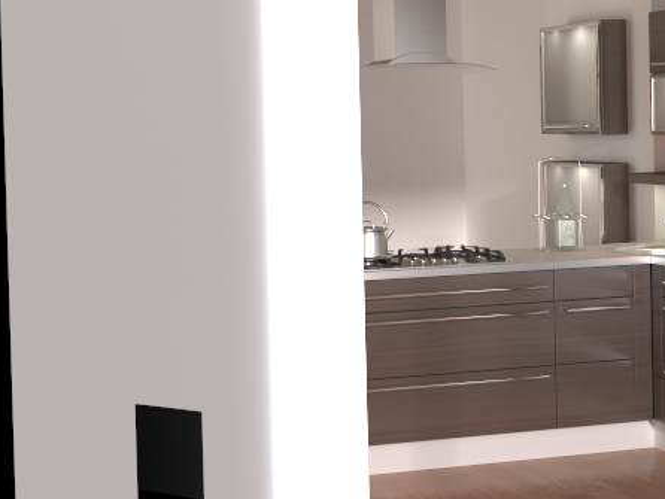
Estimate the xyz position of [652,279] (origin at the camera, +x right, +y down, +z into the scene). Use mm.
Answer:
(1447, 128, 6268)

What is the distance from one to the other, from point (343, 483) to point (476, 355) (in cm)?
387

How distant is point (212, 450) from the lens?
81.2 inches

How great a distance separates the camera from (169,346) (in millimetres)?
2024

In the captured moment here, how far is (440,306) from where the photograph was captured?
19.4 ft

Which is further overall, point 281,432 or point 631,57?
point 631,57

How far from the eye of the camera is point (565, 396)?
617cm

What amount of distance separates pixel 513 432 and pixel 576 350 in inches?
18.3

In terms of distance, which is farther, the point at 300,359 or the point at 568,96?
the point at 568,96

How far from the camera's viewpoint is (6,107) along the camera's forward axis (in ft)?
6.25

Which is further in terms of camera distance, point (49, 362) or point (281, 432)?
point (281, 432)

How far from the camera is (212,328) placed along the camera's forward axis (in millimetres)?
2045

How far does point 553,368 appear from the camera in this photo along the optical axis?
6138mm

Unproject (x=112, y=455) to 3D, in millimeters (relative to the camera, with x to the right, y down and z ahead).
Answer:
(-334, 312, 2008)

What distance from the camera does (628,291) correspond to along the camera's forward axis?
6.24 metres

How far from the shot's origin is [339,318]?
2149mm

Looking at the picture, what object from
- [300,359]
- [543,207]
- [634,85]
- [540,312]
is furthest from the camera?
[543,207]

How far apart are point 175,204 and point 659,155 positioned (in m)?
5.27

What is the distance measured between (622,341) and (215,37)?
455 cm

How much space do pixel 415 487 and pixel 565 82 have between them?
2.65 meters

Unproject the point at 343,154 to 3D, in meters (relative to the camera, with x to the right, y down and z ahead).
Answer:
(0.02, -0.15, 2.13)

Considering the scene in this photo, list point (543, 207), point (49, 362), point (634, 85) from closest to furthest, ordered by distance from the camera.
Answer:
point (49, 362), point (634, 85), point (543, 207)

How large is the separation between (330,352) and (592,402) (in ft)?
14.0
